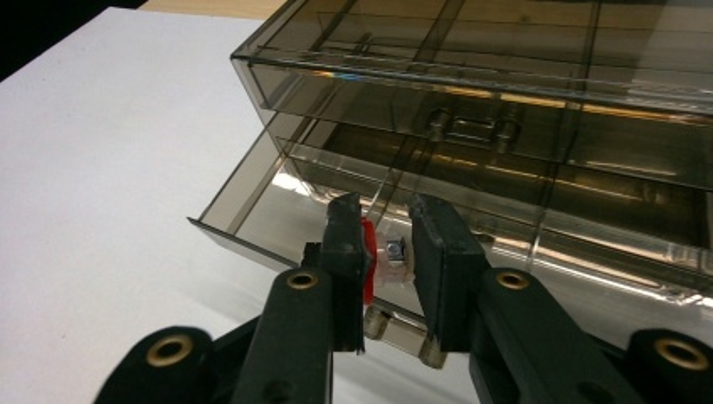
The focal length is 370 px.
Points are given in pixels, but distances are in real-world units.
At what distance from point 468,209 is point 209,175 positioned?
0.192 meters

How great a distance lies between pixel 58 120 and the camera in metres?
0.371

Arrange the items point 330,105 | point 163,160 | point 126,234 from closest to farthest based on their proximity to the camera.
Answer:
1. point 330,105
2. point 126,234
3. point 163,160

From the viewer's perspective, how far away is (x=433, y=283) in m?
0.081

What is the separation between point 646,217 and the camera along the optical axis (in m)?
0.195

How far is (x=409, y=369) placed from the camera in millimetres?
176

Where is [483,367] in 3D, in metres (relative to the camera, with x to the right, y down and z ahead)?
(0.025, 0.033, 0.071)

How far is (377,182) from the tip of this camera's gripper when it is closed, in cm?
13.0

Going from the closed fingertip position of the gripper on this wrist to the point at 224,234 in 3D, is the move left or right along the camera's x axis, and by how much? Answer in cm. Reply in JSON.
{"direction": "left", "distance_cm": 6.9}

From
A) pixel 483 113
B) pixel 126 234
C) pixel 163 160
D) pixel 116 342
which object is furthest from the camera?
pixel 163 160

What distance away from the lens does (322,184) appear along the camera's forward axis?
0.815ft

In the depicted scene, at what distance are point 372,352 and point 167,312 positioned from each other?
12.7cm

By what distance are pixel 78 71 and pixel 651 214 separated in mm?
564

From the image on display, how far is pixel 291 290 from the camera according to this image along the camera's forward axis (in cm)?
6.8

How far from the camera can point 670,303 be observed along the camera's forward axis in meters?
0.171

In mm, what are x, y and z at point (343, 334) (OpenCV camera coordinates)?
(-3, 29, 79)

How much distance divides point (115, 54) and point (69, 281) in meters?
0.315

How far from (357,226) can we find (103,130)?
36.0 centimetres

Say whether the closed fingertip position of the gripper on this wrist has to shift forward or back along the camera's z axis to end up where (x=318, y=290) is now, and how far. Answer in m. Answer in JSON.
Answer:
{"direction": "back", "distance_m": 0.044}

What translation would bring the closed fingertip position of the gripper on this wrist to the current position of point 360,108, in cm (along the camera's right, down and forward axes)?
(-0.7, -4.9, 5.3)

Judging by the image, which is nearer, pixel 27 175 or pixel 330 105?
pixel 330 105

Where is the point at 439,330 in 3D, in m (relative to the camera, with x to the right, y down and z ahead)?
(0.018, 0.028, 0.080)

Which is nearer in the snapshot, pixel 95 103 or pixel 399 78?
pixel 399 78

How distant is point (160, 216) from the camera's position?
266 millimetres

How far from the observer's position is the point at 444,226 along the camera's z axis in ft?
0.284

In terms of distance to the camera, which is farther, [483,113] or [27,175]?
[27,175]

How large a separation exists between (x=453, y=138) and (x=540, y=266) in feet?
0.315
